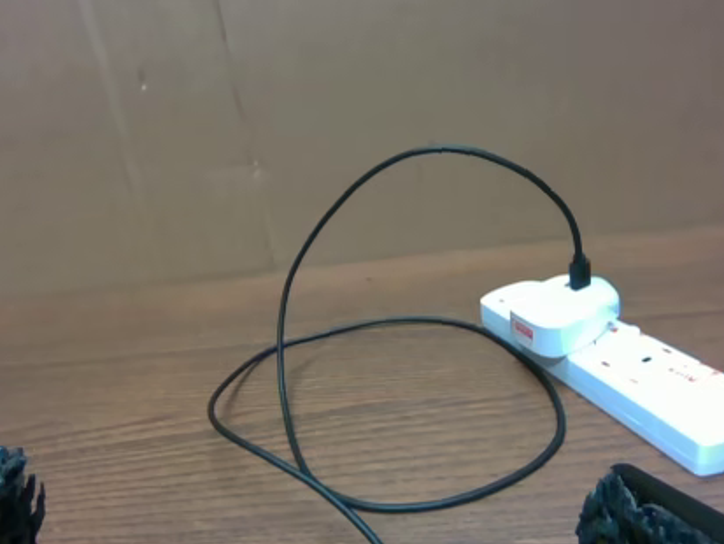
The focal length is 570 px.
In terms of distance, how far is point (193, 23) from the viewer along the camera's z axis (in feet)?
1.833

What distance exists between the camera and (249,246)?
0.650 m

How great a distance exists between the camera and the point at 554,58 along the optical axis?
1.797 ft

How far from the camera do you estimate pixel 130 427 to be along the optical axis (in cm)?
42.3

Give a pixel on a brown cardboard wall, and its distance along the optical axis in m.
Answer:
(293, 111), 0.586 m

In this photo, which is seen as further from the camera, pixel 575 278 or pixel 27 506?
pixel 575 278

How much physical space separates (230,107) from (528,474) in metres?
0.452

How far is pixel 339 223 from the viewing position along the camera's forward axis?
0.630 m

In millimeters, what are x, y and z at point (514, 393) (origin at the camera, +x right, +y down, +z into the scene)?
(104, 84, 396)

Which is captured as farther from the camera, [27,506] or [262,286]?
[262,286]

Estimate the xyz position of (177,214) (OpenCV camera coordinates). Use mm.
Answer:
(-212, -65, 642)

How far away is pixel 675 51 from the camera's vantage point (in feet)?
1.763

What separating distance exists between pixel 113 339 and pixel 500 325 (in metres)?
0.376

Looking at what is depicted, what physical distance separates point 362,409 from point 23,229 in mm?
509

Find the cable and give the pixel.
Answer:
(283, 327)

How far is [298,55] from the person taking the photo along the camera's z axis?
564mm

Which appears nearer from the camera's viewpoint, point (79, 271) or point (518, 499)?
point (518, 499)

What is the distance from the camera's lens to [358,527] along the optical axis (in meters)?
0.295

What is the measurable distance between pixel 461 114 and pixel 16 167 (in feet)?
1.649
